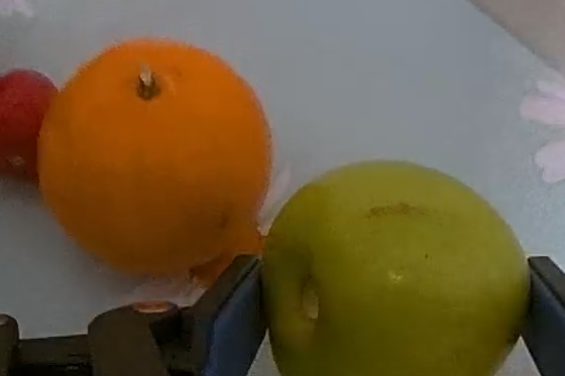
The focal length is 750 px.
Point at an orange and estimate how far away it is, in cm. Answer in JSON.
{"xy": [155, 140], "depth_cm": 16.5}
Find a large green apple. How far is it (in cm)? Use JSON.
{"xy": [397, 281], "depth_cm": 11.5}
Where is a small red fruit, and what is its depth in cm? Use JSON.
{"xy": [10, 108], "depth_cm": 19.2}
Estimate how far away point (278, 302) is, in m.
0.125
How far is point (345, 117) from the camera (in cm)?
23.5
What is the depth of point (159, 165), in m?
0.164
